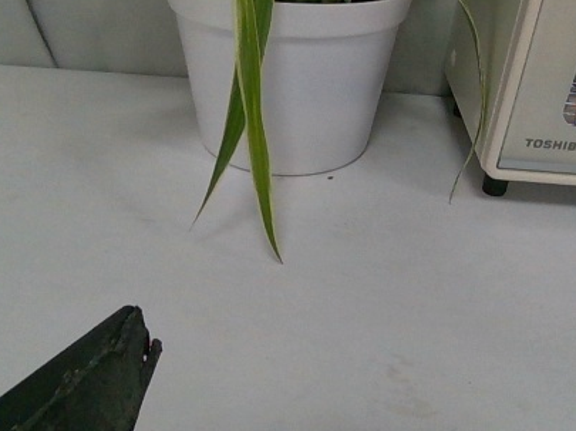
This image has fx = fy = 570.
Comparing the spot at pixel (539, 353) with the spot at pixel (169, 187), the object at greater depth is the spot at pixel (169, 187).
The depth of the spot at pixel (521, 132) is 359 millimetres.
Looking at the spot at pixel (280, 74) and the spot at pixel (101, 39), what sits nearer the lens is the spot at pixel (280, 74).
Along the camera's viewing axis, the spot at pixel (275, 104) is 387 millimetres out.
